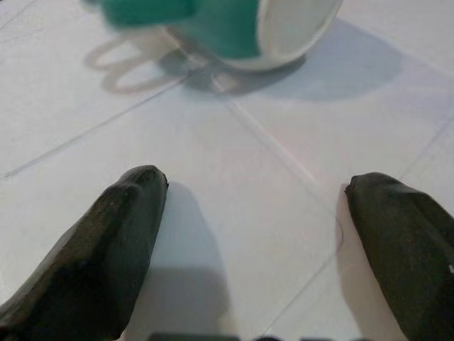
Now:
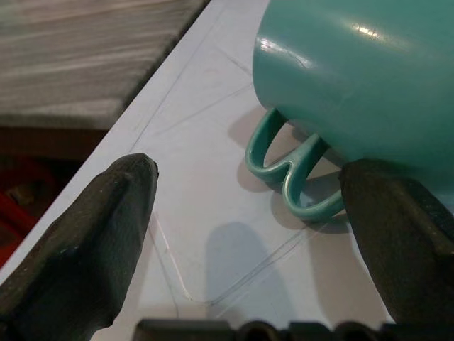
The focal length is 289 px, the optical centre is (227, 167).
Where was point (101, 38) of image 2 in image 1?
out of view
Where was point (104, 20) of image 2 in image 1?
out of view
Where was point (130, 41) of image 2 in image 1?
out of view
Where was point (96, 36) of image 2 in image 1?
out of view
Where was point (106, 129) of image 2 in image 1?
out of view
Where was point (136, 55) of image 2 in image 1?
out of view
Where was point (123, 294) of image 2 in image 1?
on the gripper
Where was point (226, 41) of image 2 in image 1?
out of view
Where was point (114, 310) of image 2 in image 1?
on the gripper
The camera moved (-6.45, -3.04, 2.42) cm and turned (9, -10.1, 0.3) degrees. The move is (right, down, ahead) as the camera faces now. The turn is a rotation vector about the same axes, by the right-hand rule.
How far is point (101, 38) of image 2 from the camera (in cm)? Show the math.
Match in image 1: out of view, so can't triangulate
Depth by eye ~ 32.2 cm
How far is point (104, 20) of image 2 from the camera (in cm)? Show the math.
Match in image 1: out of view, so can't triangulate
Depth by eye ~ 36.5 cm
